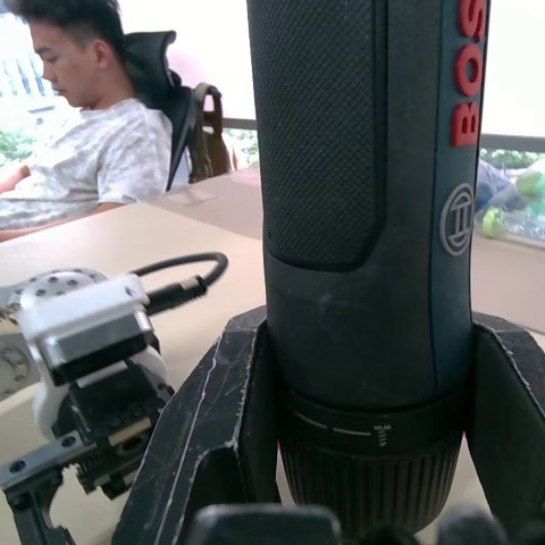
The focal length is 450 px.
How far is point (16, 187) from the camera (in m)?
1.086
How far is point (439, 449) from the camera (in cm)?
7.8
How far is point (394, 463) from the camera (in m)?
0.076
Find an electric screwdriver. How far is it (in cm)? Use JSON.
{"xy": [368, 85], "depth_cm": 5.8}
